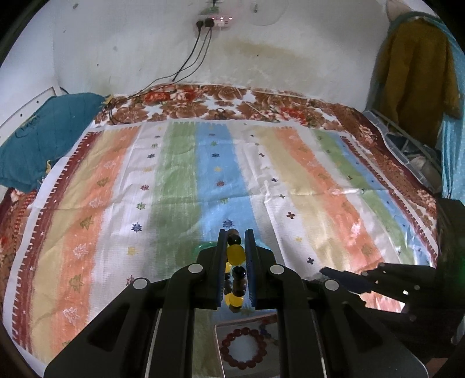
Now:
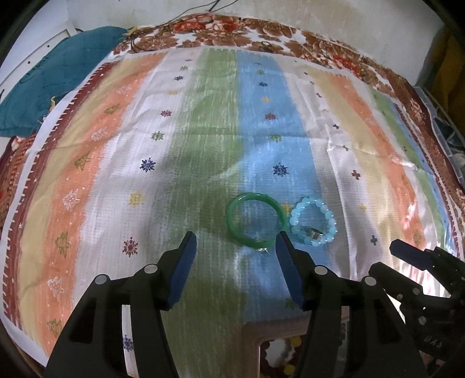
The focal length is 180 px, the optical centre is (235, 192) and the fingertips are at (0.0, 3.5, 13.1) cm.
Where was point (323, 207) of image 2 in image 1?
[262, 245]
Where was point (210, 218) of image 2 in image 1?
[182, 260]
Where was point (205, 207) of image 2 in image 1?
[179, 254]
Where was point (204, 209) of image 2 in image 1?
[178, 255]
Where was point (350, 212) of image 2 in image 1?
[286, 244]
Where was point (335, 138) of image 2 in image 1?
[273, 190]
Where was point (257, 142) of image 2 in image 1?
[211, 206]
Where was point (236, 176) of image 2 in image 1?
[197, 232]
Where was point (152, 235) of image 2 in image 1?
[146, 273]
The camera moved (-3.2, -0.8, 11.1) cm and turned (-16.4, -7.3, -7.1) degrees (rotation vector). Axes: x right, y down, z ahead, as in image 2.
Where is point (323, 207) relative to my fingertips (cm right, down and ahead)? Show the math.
In image 1: (262, 245)
Lens distortion: too large to triangulate
Estimated depth ≈ 21.5 cm
Right of the camera ≈ 11.6 cm
Down from the camera ≈ 2.0 cm
Offset = (right, down, depth) − fingertips = (11.6, 2.0, 21.5) − (0.0, 3.5, 13.1) = (11.6, -1.5, 8.4) cm
Between the fingers? no
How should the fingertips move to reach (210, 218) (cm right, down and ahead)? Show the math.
In image 1: (182, 260)
Lens distortion: too large to triangulate
Estimated depth ≈ 19.8 cm
Right of the camera = (x − centre x) × depth / focal length = (210 − 235) × 19.8 / 180 = -2.8 cm
Down from the camera = (y − centre y) × depth / focal length = (218 − 192) × 19.8 / 180 = 2.9 cm
Offset = (right, down, depth) − fingertips = (-2.8, 2.9, 19.8) − (0.0, 3.5, 13.1) = (-2.8, -0.6, 6.7) cm
Between the fingers? no
